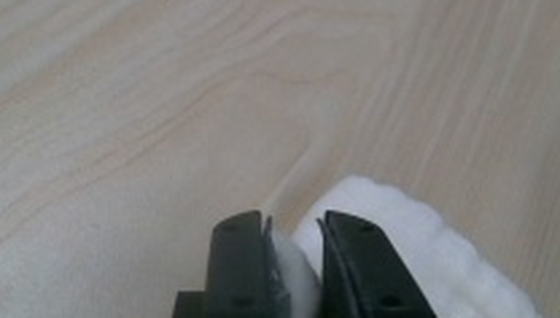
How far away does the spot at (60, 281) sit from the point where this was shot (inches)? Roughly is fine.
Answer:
4
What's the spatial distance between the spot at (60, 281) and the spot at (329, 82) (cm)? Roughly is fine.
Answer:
10
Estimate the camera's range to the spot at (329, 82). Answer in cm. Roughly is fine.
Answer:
18
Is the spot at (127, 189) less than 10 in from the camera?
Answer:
Yes
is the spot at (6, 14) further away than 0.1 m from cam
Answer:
Yes
